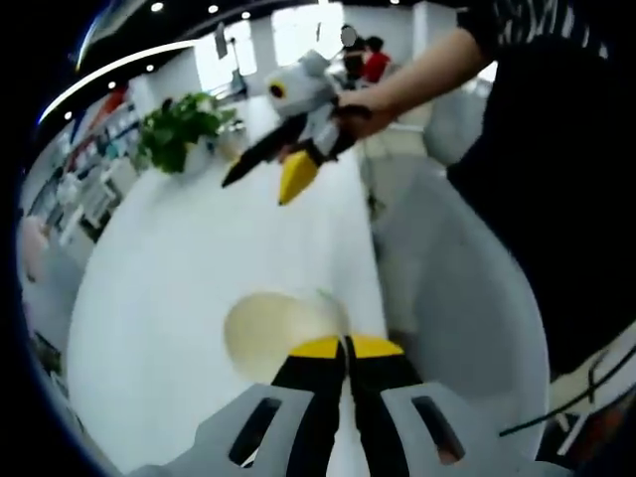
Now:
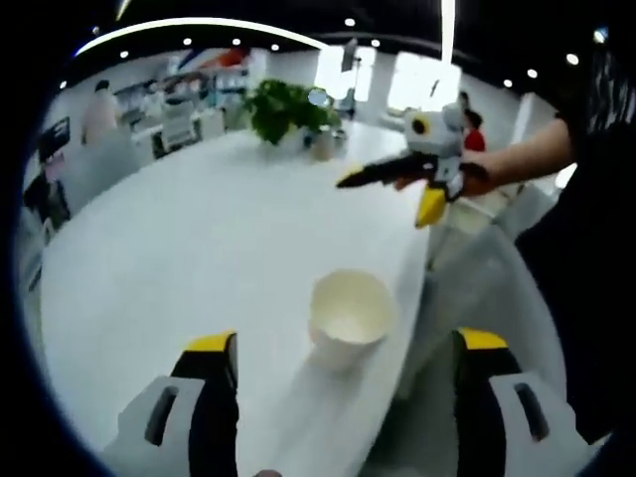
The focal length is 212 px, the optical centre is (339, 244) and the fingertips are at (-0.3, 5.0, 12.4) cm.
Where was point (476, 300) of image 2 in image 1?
[428, 248]
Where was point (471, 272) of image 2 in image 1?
[414, 219]
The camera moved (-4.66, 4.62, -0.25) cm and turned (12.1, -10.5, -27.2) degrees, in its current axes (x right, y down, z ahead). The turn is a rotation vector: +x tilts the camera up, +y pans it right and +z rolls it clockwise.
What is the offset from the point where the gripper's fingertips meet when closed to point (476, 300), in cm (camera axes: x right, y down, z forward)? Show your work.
Match in image 1: (428, 248)
Lens distortion: too large to triangulate
Depth ≈ 22.8 cm
Right of the camera ≈ 17.9 cm
Down from the camera ≈ 7.3 cm
From the fingertips = (right, down, depth) − fingertips = (17.9, 7.3, 22.8) − (-0.3, 5.0, 12.4) = (18.2, 2.3, 10.4) cm
Between the fingers? no
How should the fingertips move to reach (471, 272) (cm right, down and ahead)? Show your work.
Match in image 1: (414, 219)
Lens distortion: too large to triangulate
Depth ≈ 26.3 cm
Right of the camera ≈ 19.2 cm
Down from the camera ≈ 4.1 cm
From the fingertips = (right, down, depth) − fingertips = (19.2, 4.1, 26.3) − (-0.3, 5.0, 12.4) = (19.5, -0.9, 13.9) cm
Between the fingers? no
